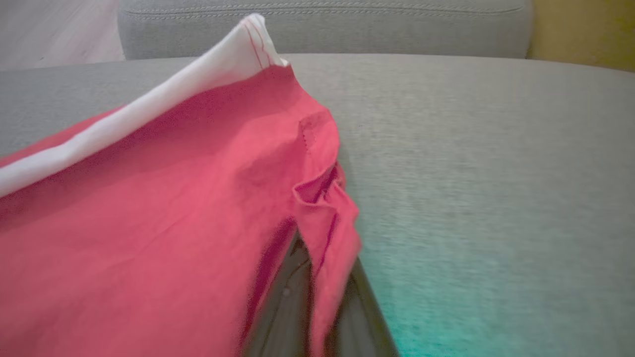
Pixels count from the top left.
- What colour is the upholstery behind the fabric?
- Light grey
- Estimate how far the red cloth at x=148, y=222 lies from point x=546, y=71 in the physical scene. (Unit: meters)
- 0.276 m
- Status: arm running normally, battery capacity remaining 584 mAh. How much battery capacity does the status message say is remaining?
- The status message says 584 mAh of battery capacity is remaining.
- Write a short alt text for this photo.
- A red cloth with a white band hangs from dark gripper fingers above a grey upholstered surface.
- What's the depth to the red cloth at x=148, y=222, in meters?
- 0.105 m
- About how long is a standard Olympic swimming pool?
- 50 metres
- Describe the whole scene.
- A piece of red fabric with a white band along its edge fills the left side, bunched up near a pair of dark gripper fingers at the bottom. Behind it is a grey upholstered surface that looks like a sofa, with a mustard-yellow area in the top right corner. A faint teal glow shows near the bottom, to the right of the fingers.
